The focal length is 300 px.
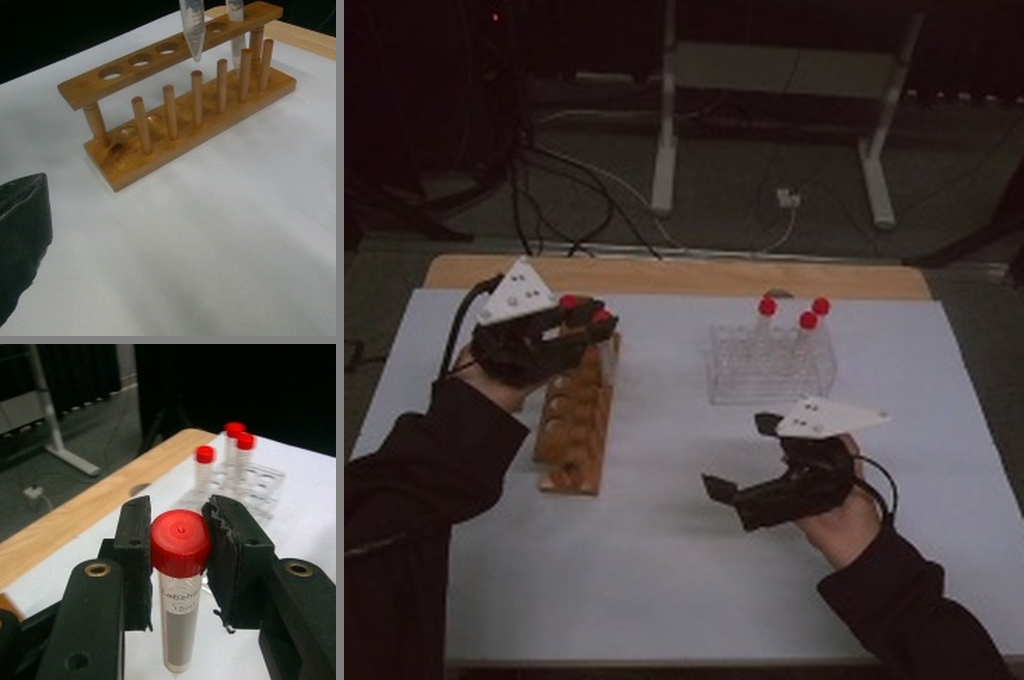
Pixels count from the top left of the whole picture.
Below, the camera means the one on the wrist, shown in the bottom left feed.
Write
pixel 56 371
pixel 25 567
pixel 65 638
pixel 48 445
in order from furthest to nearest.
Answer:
pixel 56 371, pixel 48 445, pixel 25 567, pixel 65 638

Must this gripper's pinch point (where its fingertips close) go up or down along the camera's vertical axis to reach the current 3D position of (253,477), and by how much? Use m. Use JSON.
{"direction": "up", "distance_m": 0.049}

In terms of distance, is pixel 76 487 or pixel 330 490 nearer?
pixel 330 490

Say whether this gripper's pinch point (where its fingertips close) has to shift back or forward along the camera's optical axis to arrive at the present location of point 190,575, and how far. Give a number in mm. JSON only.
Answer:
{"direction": "back", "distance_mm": 27}

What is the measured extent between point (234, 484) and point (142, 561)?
12.19 inches

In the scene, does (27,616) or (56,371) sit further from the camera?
(56,371)

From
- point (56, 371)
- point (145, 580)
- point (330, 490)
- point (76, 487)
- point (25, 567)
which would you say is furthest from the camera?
point (56, 371)

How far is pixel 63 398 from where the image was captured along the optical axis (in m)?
2.213

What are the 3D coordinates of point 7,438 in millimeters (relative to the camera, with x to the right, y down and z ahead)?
(-1096, -502, 2012)

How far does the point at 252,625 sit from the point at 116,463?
1.707 metres

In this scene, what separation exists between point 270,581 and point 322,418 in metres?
1.094

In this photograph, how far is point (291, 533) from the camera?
1.315 feet

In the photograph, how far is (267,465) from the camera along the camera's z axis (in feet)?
1.731

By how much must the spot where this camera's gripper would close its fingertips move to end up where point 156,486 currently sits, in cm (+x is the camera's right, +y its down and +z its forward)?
(-2.3, -4.9, 37.5)

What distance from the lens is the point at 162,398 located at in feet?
4.938

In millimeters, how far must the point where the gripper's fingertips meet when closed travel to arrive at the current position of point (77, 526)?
362

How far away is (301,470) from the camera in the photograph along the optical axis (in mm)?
511

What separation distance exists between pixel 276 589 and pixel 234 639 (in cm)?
25.1

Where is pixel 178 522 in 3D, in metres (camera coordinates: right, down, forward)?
(0.003, 0.003, 0.085)

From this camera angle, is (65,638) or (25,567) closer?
(65,638)

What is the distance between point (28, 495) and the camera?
4.919 ft

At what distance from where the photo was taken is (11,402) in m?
1.521

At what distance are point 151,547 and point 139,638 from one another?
0.788ft

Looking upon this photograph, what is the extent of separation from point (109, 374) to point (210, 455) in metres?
2.439

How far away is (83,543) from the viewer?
1.295 ft

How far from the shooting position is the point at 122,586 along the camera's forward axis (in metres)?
0.065

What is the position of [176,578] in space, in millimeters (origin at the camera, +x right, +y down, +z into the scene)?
(2, 19, 87)
